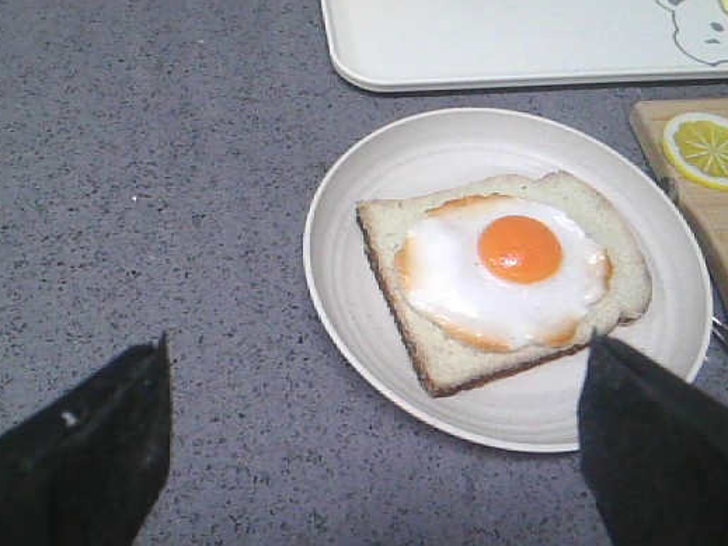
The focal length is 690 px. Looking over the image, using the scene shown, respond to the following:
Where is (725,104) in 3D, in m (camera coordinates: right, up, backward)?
(0.226, 0.105, -0.423)

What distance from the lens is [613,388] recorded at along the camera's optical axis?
95 millimetres

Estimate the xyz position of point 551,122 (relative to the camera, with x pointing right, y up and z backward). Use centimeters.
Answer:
(10.7, 8.5, -38.5)

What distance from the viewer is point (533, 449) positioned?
0.290m

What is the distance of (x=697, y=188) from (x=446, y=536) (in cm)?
23.7

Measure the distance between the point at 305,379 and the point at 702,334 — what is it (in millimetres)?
186

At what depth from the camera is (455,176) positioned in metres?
0.387

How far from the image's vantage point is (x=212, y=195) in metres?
0.374

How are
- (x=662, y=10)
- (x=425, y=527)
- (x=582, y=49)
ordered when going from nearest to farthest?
(x=425, y=527), (x=582, y=49), (x=662, y=10)

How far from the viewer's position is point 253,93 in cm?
42.0

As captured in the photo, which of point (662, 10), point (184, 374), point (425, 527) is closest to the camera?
point (425, 527)

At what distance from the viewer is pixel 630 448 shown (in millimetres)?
92

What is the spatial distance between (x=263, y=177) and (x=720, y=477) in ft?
1.087

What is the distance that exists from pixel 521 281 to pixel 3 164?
0.281m

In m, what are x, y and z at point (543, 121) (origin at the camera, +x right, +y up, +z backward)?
(0.102, 0.086, -0.386)

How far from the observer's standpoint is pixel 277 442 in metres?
0.304

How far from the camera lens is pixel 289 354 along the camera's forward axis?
32.7 cm

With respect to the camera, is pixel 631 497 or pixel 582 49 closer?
pixel 631 497

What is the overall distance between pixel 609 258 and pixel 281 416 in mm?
178

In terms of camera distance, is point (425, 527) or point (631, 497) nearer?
point (631, 497)

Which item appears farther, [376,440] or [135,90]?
[135,90]

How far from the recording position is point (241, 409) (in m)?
0.311

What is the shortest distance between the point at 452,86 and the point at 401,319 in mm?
178
